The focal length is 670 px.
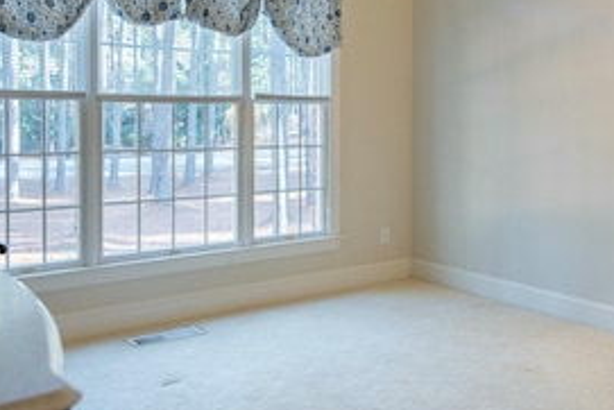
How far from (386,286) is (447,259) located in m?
0.49

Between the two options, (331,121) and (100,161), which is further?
(331,121)

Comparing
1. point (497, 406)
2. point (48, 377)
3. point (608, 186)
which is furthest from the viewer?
point (608, 186)

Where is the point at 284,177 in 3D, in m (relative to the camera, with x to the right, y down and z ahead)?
(-0.15, -0.21, 4.75)

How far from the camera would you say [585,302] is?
13.4 ft

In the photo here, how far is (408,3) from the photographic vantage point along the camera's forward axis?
5055 millimetres

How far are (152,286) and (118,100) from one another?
3.72 feet

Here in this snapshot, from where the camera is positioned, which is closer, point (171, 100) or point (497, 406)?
point (497, 406)

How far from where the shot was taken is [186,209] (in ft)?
14.3

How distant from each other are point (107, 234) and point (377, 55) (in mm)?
2306

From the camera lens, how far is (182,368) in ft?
11.6

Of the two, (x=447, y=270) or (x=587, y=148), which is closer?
(x=587, y=148)

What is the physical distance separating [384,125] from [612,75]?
179 cm

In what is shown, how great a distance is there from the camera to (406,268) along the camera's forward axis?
5.33 metres

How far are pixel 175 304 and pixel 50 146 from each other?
1.22 m

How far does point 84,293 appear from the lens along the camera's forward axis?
13.2 feet

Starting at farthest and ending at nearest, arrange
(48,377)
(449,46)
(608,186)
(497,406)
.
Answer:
(449,46) → (608,186) → (497,406) → (48,377)

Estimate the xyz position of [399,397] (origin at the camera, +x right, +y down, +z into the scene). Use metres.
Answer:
(0.42, 0.83, 3.18)

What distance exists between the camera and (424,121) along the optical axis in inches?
201

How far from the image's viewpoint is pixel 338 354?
371 centimetres

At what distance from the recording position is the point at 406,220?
5317 mm

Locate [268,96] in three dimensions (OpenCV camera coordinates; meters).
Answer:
(-0.26, -0.75, 4.55)

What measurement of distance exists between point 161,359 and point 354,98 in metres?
2.28
